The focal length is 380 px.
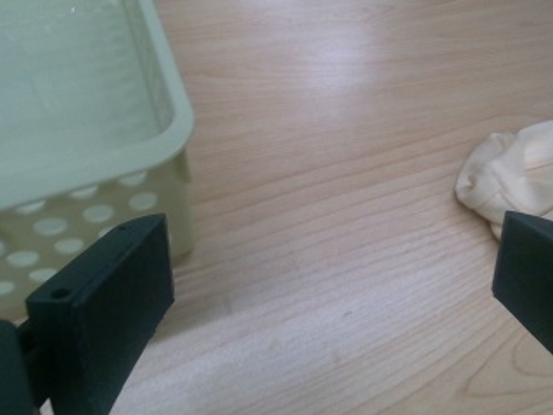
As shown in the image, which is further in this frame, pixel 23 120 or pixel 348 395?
pixel 23 120

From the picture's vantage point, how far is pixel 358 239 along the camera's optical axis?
194mm

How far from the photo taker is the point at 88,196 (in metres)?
0.122

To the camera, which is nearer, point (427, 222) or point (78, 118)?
point (427, 222)

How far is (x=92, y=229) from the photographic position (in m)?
0.138

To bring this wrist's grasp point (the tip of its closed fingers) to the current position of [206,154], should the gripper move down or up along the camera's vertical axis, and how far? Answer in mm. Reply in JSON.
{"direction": "up", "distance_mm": 38}

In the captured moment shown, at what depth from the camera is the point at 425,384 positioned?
0.514 feet

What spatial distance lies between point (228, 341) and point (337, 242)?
2.82 inches

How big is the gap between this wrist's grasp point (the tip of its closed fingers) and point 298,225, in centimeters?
8.3

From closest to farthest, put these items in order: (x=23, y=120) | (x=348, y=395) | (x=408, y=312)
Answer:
(x=348, y=395)
(x=408, y=312)
(x=23, y=120)

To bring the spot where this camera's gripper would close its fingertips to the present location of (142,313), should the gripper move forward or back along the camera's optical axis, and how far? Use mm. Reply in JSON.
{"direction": "back", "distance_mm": 31}

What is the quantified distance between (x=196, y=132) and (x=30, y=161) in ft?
0.298

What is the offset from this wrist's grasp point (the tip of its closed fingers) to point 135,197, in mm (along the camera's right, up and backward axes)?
(-64, 11, -19)

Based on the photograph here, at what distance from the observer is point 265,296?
0.174 metres

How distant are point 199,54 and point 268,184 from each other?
0.126 meters

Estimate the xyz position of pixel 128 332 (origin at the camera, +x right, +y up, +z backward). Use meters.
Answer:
(-0.029, -0.025, -0.076)

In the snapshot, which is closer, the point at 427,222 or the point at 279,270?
the point at 279,270

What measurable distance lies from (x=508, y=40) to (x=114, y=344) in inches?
14.83

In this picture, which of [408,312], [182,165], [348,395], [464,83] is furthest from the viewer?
[464,83]

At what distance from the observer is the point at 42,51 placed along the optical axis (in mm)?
262

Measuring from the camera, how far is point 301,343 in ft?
0.536

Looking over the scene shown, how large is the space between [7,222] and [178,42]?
20.4cm

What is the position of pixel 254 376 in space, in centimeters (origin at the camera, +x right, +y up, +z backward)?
(-0.9, -7.0, -15.5)

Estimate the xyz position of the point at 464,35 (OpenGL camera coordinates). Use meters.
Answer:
(0.162, 0.148, -0.314)

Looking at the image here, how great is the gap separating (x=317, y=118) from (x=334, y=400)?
0.538 ft

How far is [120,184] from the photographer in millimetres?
123

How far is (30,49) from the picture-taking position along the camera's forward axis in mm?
262
